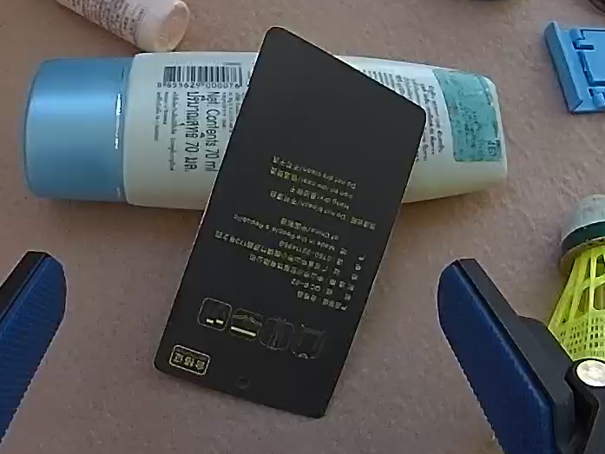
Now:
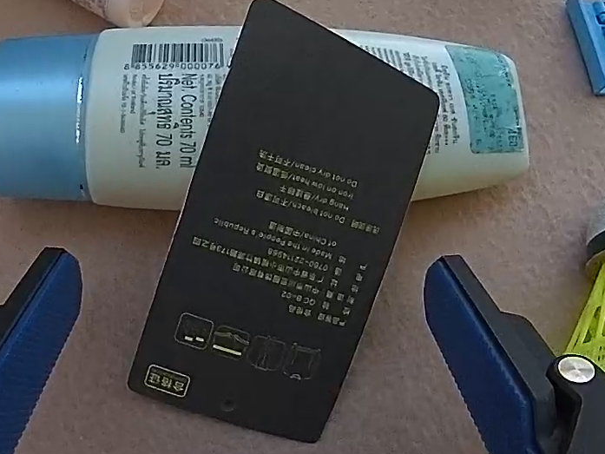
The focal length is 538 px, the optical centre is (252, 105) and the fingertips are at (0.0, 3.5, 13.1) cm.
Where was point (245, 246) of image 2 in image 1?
[260, 239]
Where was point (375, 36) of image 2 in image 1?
[372, 62]
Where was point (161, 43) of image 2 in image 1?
[188, 66]
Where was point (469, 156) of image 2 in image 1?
[452, 164]
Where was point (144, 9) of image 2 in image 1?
[169, 37]
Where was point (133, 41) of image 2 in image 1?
[164, 63]
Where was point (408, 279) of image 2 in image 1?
[401, 271]
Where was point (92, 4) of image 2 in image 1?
[123, 32]
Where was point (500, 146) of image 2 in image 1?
[480, 155]
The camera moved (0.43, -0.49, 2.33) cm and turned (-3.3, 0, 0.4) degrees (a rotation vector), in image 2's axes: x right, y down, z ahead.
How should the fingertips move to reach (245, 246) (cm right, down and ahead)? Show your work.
Match in image 1: (260, 239)
Lens distortion: small
Corrected for the turn = (260, 239) rotated by (3.3, 0, -0.4) degrees = (261, 206)
Disparity in y = 206 - 246 = -40 px
Pixels from centre = 206 - 105 = 101 px
Depth = (focal length * move down - pixels from centre * move ahead) / disparity = (538 * (-0.49) - 101 * 2.33) / (-40) = (-263.62 - 235.33) / (-40) = -498.95 / (-40) = 12.5 cm
Right of the camera = (x - centre x) * depth / focal length = (245 - 252) * 12.5 / 538 = -0.2 cm
Down from the camera = (y - centre y) * depth / focal length = (246 - 105) * 12.5 / 538 = 3.3 cm
Offset = (right, down, depth) - fingertips = (-0.2, 3.3, 12.5) - (0.0, 3.5, 13.1) = (-0.2, -0.2, -0.6) cm
Is that point where the fingertips would close? yes
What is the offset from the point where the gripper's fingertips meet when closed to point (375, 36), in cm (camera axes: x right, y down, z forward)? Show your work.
Match in image 1: (372, 62)
Lens distortion: small
Corrected for the turn = (372, 62) rotated by (3.3, 0, -0.4) degrees = (372, 30)
Disparity in y = 30 - 36 = -6 px, too small to triangulate
Depth by eye ≈ 14.7 cm
Right of the camera = (x - centre x) * depth / focal length = (375 - 252) * 14.7 / 538 = 3.4 cm
Down from the camera = (y - centre y) * depth / focal length = (36 - 105) * 14.7 / 538 = -1.9 cm
Offset = (right, down, depth) - fingertips = (3.4, -1.9, 14.7) - (0.0, 3.5, 13.1) = (3.4, -5.4, 1.6) cm
Is that point where the fingertips would close? no
